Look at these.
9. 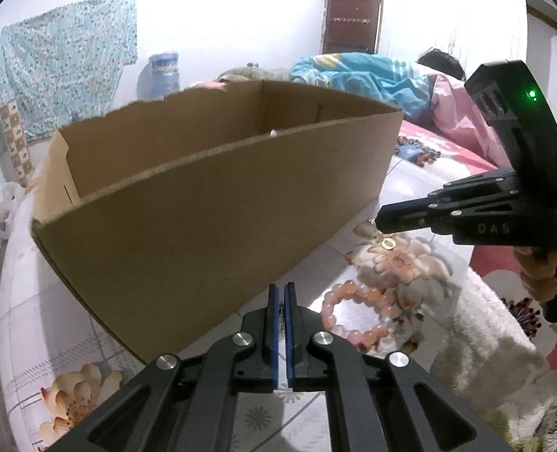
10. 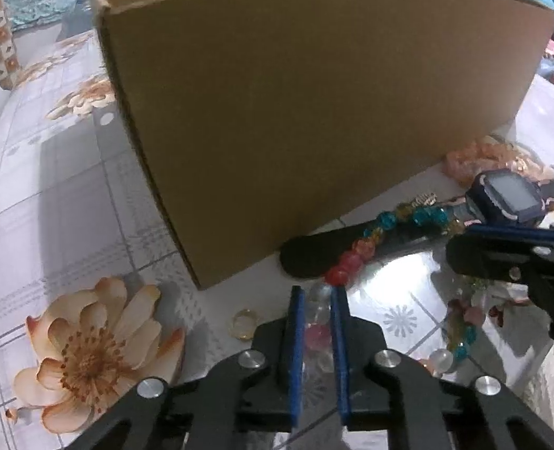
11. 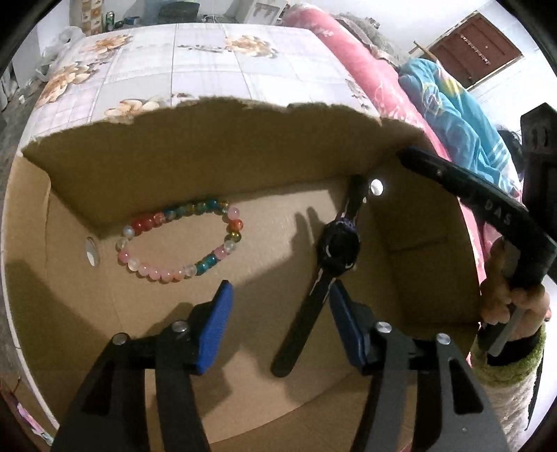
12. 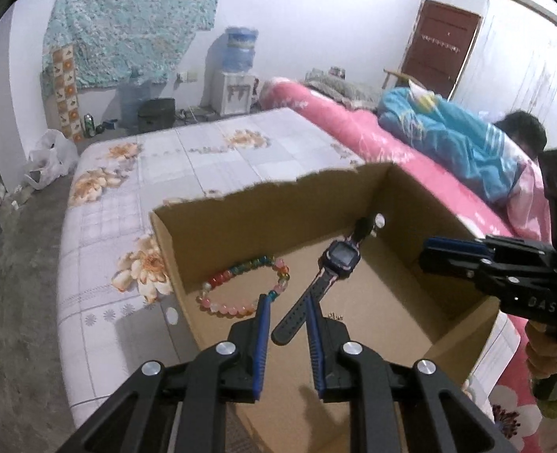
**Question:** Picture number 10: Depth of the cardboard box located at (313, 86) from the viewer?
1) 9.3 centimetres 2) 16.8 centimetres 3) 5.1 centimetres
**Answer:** 1

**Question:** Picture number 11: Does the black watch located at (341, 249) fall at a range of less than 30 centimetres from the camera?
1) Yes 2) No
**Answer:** 1

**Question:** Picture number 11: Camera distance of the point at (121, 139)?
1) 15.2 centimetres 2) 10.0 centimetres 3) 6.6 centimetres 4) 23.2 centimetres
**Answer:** 3

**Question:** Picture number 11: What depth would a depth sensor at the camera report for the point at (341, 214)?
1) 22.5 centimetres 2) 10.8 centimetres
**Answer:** 1

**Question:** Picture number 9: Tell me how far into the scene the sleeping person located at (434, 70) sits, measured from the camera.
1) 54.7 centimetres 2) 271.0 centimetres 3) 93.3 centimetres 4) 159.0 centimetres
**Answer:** 1

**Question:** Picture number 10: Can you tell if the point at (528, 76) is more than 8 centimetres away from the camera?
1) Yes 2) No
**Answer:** 1

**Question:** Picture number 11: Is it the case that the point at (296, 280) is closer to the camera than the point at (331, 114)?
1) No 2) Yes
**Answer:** 1

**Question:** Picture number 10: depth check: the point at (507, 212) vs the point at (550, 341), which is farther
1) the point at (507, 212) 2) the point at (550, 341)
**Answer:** 1

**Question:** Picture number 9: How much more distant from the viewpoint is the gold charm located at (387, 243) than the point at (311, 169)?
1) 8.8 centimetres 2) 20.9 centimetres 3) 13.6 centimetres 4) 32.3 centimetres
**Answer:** 1

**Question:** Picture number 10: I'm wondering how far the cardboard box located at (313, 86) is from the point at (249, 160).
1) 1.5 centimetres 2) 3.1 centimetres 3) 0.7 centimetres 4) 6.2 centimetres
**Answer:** 2

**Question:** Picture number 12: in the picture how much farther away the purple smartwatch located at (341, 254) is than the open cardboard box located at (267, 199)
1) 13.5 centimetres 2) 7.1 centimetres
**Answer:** 2

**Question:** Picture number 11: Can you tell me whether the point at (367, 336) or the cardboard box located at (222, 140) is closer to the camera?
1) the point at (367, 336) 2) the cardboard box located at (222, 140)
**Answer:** 1

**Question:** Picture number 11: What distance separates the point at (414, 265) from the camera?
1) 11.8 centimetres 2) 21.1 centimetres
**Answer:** 2

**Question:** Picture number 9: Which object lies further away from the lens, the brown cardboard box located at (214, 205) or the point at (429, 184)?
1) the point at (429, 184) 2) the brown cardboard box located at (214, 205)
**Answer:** 1

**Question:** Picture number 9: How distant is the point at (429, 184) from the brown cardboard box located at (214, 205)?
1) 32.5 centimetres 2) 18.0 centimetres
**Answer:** 1

